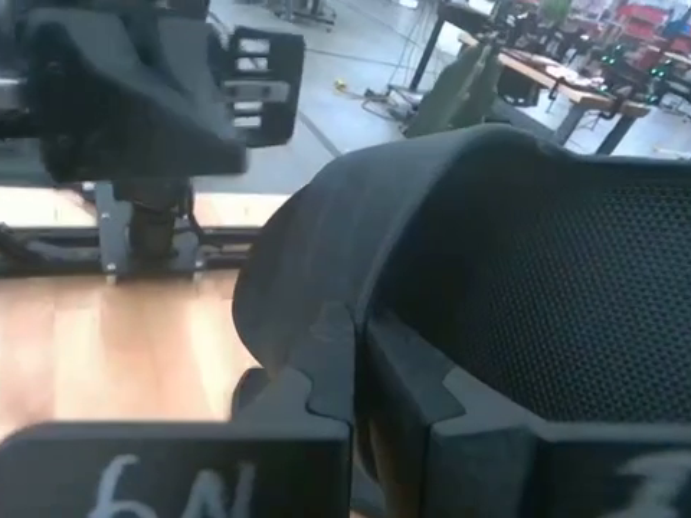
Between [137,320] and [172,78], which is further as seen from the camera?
[137,320]

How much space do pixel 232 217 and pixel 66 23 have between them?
0.596 m

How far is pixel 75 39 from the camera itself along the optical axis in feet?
0.492

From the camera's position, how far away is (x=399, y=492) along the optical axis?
0.071 metres

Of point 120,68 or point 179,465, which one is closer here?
point 179,465

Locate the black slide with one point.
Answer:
[326,311]

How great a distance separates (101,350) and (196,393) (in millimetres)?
113

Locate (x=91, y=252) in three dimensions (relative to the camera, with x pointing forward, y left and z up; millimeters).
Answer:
(558, 316, 8)

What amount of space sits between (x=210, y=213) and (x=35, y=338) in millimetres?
330

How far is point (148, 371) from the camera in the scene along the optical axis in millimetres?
478

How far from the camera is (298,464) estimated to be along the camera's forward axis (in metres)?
0.035

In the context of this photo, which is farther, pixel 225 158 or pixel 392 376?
pixel 225 158

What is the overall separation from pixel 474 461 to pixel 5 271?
1.976 feet

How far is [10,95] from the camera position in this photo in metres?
0.155

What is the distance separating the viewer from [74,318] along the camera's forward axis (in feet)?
1.629

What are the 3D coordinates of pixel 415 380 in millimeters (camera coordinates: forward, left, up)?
(70, -10, -18)

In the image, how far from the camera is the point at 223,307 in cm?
59.4

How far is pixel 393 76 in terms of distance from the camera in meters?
4.578
